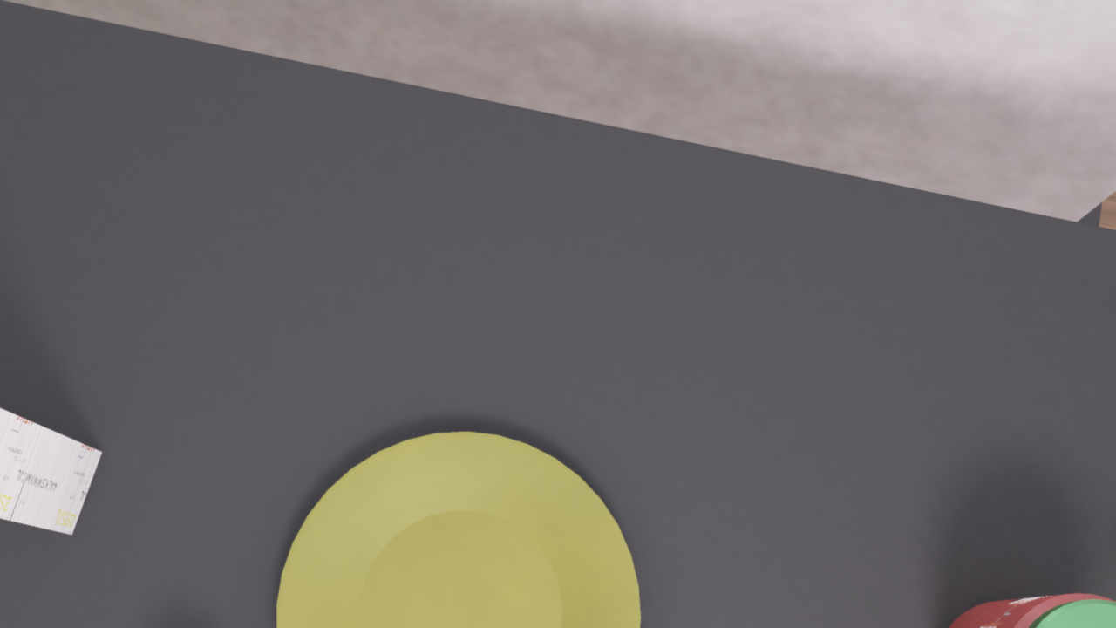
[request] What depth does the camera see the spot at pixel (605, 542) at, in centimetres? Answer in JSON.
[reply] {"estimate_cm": 75.4}
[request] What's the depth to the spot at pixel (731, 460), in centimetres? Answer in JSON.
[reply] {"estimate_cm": 78.2}
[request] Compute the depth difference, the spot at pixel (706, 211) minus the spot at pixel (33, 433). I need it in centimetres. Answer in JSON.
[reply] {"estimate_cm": 13.9}
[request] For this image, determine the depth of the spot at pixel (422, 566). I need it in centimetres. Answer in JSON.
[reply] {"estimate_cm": 76.2}
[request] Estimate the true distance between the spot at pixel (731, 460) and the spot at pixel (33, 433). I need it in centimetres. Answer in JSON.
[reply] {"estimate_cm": 38.3}
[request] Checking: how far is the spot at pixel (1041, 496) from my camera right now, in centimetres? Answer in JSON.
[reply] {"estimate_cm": 77.8}
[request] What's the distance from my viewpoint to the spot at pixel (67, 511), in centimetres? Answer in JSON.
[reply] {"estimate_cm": 75.2}
